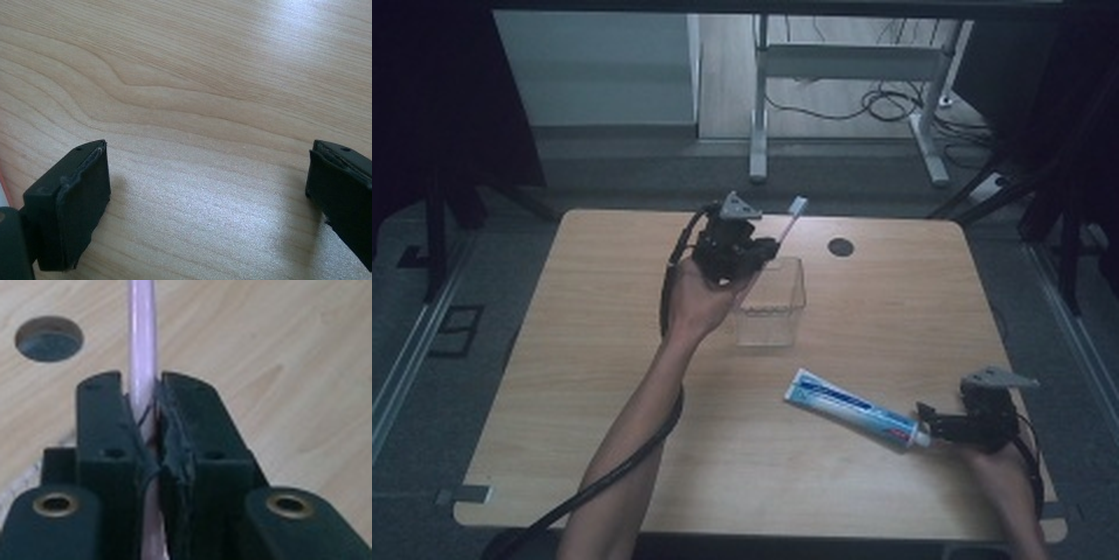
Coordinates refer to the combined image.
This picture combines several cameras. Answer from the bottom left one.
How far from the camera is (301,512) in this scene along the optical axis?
0.255 feet

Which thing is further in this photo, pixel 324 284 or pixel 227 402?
pixel 324 284

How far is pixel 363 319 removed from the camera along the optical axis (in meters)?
0.45

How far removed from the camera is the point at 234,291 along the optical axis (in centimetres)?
45.2

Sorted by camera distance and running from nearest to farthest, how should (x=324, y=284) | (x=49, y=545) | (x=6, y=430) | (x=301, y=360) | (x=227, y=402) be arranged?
(x=49, y=545)
(x=6, y=430)
(x=227, y=402)
(x=301, y=360)
(x=324, y=284)

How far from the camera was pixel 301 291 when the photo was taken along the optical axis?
1.520 ft

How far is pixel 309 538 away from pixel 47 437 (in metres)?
0.28

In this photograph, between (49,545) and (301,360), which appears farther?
(301,360)

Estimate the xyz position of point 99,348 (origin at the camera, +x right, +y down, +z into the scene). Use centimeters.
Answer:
(-6.2, -5.1, 38.9)

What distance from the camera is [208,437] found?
8.8 centimetres

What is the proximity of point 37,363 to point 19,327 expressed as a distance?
0.131 feet

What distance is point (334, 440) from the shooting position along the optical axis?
0.37 meters

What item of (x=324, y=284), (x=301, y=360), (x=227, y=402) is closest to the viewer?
(x=227, y=402)

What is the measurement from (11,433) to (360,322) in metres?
0.28

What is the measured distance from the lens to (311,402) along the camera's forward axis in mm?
386

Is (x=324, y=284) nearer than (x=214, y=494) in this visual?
No

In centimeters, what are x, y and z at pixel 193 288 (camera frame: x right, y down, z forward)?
(0.4, -10.3, 44.7)

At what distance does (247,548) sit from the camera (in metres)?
0.08

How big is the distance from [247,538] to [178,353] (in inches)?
12.86

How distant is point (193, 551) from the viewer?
8.5cm

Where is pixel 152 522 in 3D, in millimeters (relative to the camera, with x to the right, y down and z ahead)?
(-6, 18, 97)

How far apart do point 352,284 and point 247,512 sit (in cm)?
43.9

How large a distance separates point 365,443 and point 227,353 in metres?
0.11
